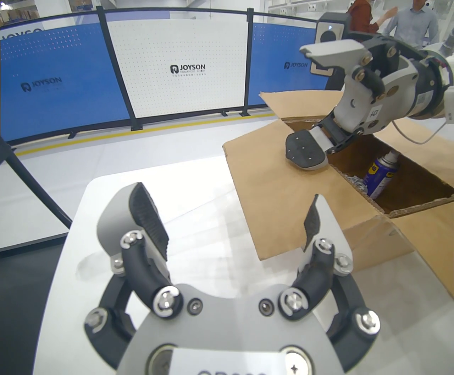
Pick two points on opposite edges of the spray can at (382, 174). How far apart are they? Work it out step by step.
Real size: about 4.7 cm
Opposite edges: (371, 166), (391, 180)
Apparent size = sqrt((391 - 371)^2 + (180 - 166)^2) = 24 px
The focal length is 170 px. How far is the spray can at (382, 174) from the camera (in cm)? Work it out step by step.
Distance from the camera = focal length * real size / apparent size = 170 * 4.7 / 24 = 33.3 cm
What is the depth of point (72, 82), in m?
1.586
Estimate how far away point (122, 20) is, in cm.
144.5
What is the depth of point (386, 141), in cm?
30.0
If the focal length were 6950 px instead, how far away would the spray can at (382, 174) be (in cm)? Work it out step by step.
Distance from the camera = focal length * real size / apparent size = 6950 * 4.7 / 24 = 1361.0 cm
